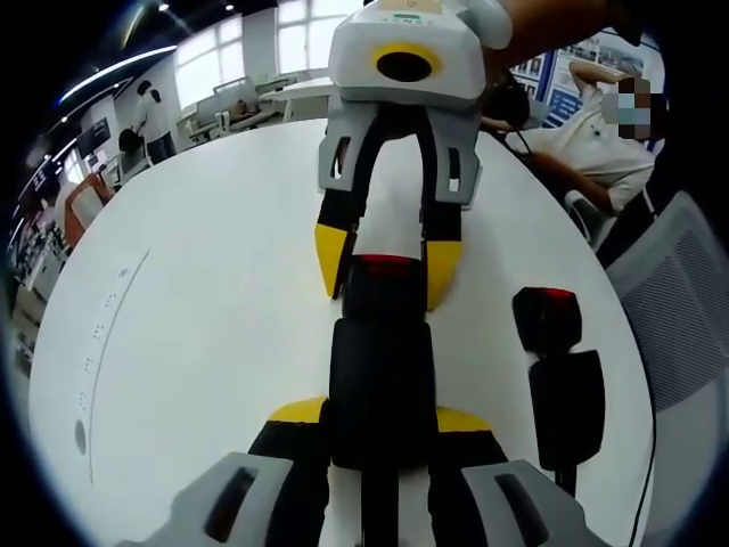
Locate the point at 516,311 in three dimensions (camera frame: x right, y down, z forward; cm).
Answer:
(10.4, 1.2, 15.6)

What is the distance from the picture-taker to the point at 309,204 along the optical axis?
227 millimetres

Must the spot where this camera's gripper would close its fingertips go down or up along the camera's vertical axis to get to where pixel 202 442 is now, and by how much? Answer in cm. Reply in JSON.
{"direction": "down", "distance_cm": 3.0}

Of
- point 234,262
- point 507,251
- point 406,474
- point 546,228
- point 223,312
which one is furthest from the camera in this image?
point 546,228

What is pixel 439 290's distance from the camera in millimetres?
149

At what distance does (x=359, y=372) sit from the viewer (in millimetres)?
106

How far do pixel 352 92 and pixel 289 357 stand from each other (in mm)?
160

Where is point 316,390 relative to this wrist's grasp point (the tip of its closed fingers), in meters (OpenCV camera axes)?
(-0.037, -0.005, 0.011)

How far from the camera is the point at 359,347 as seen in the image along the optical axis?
11.3cm

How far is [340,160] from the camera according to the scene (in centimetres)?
13.5

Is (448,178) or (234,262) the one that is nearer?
(448,178)

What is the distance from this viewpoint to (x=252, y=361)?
0.434 feet

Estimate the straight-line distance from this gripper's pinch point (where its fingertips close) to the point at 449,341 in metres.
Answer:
0.06

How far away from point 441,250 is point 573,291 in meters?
0.16

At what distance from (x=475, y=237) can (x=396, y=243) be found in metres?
0.08

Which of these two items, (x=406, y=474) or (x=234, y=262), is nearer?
(x=406, y=474)

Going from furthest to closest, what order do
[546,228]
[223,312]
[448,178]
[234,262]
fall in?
[546,228] → [234,262] → [223,312] → [448,178]

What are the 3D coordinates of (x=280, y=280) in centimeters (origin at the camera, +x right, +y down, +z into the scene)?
(-7.0, -1.0, 17.0)

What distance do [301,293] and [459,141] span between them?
0.469ft

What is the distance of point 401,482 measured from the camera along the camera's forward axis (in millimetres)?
97

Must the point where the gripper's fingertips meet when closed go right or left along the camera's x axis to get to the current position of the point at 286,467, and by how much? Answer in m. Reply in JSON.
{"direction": "left", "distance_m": 0.030}

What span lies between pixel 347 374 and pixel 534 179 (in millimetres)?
444

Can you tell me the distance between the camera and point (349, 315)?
0.14 m

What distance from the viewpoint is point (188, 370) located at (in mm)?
122

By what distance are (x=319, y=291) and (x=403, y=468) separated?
125mm

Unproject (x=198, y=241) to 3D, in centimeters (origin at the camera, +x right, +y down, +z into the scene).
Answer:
(-18.0, -5.5, 19.5)
